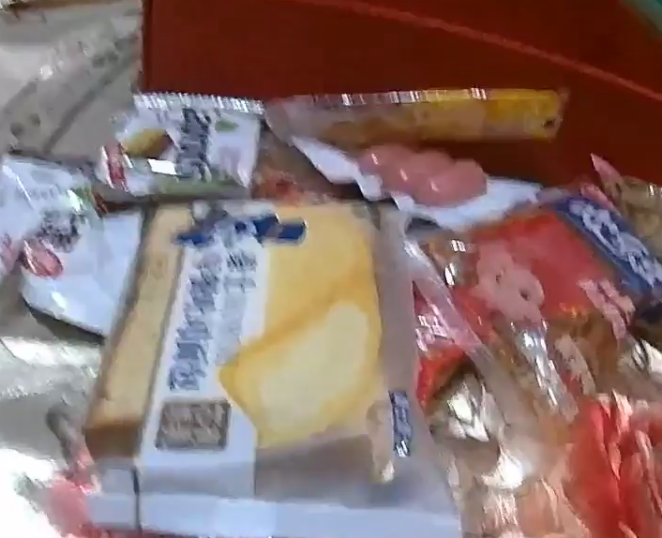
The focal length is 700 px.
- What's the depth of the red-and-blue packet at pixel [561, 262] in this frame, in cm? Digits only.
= 25.1
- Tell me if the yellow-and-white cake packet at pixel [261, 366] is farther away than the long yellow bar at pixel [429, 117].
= No
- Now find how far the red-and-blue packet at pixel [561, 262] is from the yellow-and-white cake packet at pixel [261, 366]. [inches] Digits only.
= 5.0
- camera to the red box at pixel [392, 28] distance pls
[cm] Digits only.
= 29.0
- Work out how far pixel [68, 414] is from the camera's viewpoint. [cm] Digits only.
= 20.2
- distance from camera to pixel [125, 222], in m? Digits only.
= 0.244
